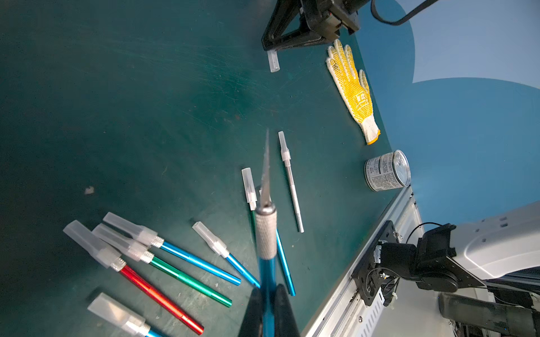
Query: Between the small tin can @ <387, 170> and the yellow-dotted work glove @ <353, 88>, what's the distance? A rough figure will do. Reply in plain English.
Result: Roughly 18 cm in a straight line.
Query: Tell me the distance between the camera and the small tin can @ <387, 170>. A rough figure will do. Reply in plain English.
Result: The small tin can @ <387, 170> sits about 38 cm away.
Query: What gripper opening do I need for the small tin can @ <387, 170>? A rough figure will do. Reply in plain English.
Result: Close to 10 cm.
